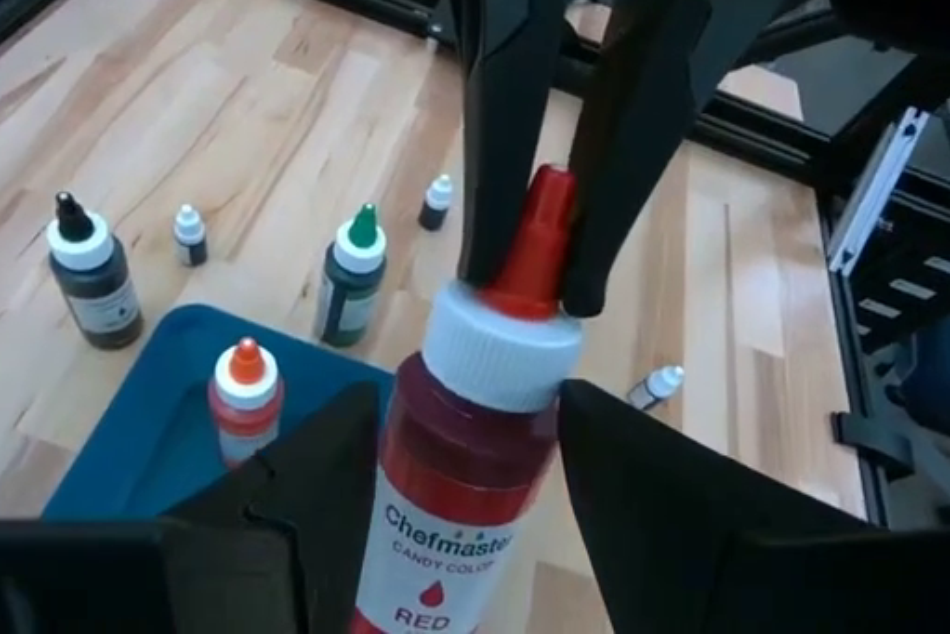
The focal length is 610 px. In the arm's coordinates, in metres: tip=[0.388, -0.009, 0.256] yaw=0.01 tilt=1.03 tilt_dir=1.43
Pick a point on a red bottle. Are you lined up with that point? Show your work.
Red bottle: at (460, 476)
Going straight down, the gripper lands at: (474, 410)
Gap right in the image ≈ -0.002 m
Gap up in the image ≈ -0.012 m
Image right, in the arm's axes = (cos(yaw), sin(yaw)) = (cos(0.01), sin(0.01)) = (1.000, 0.010)
Image up, in the arm's axes = (-sin(yaw), cos(yaw)) = (-0.010, 1.000)
Move = gap right · image right + gap up · image up = -0.002 · (1.000, 0.010) + (-0.012) · (-0.010, 1.000) = (-0.002, -0.012) m
Goal = tip + move = (0.388, -0.009) + (-0.002, -0.012) = (0.386, -0.021) m
Distance to move = √((-0.002)² + (-0.012)²) = 0.012 m
Lined up (within 0.02 m)? 0.012 < 0.02, so yes
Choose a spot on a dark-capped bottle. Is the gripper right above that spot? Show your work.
Dark-capped bottle: at (95, 276)
Going straight down, the gripper lands at: (474, 410)
Gap right in the image ≈ -0.136 m
Gap up in the image ≈ 0.144 m
Image right, in the arm's axes = (cos(yaw), sin(yaw)) = (cos(0.01), sin(0.01)) = (1.000, 0.010)
Image up, in the arm's axes = (-sin(yaw), cos(yaw)) = (-0.010, 1.000)
Move = gap right · image right + gap up · image up = -0.136 · (1.000, 0.010) + 0.144 · (-0.010, 1.000) = (-0.137, 0.143) m
Goal = tip + move = (0.388, -0.009) + (-0.137, 0.143) = (0.251, 0.134) m
Distance to move = √((-0.137)² + 0.143²) = 0.198 m
Lined up (within 0.02 m)? 0.198 ≥ 0.02, so no
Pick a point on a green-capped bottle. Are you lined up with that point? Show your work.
Green-capped bottle: at (350, 276)
Going straight down, the gripper lands at: (474, 410)
Gap right in the image ≈ -0.009 m
Gap up in the image ≈ 0.165 m
Image right, in the arm's axes = (cos(yaw), sin(yaw)) = (cos(0.01), sin(0.01)) = (1.000, 0.010)
Image up, in the arm's axes = (-sin(yaw), cos(yaw)) = (-0.010, 1.000)
Move = gap right · image right + gap up · image up = -0.009 · (1.000, 0.010) + 0.165 · (-0.010, 1.000) = (-0.011, 0.165) m
Goal = tip + move = (0.388, -0.009) + (-0.011, 0.165) = (0.377, 0.156) m
Distance to move = √((-0.011)² + 0.165²) = 0.165 m
Lined up (within 0.02 m)? 0.165 ≥ 0.02, so no
